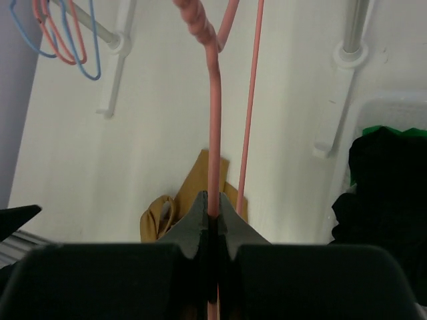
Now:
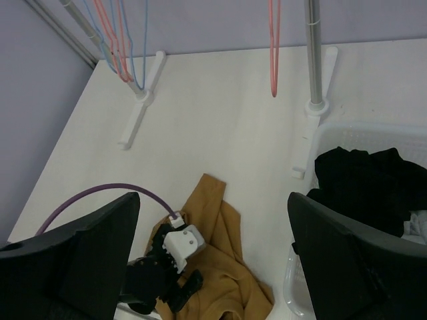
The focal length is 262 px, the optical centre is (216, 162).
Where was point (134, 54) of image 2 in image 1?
out of view
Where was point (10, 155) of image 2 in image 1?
out of view
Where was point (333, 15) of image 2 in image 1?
out of view
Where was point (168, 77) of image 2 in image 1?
[145, 11]
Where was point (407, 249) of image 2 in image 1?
on the gripper
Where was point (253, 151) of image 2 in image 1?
[263, 118]
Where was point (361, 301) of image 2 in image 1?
on the gripper
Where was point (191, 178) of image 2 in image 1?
[188, 154]
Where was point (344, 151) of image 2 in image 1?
[393, 139]
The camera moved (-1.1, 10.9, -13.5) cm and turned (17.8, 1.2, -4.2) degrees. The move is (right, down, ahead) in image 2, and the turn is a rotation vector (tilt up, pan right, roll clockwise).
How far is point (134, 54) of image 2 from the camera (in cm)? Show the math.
Match in image 1: out of view, so can't triangulate
Depth ≈ 93.9 cm
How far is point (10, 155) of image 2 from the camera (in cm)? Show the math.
Match in image 1: out of view, so can't triangulate
Depth ≈ 80.0 cm
